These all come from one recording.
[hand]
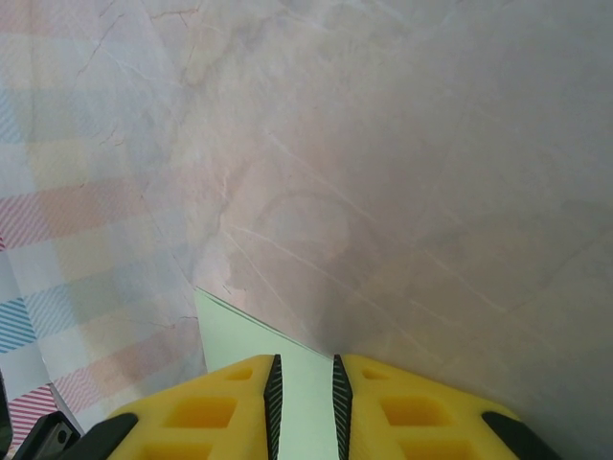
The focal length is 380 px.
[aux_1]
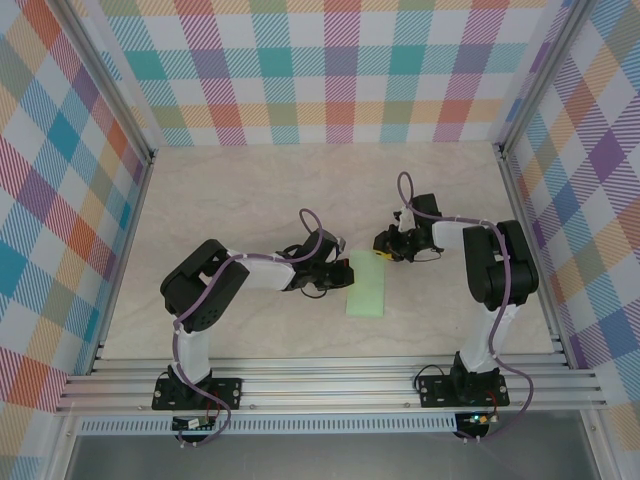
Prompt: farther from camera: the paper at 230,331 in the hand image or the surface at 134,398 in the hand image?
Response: surface at 134,398 in the hand image

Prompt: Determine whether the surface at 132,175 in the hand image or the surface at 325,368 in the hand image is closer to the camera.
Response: surface at 325,368 in the hand image

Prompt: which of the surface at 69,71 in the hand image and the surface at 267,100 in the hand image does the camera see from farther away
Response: surface at 69,71 in the hand image

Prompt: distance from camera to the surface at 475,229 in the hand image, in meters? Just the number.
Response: 0.061

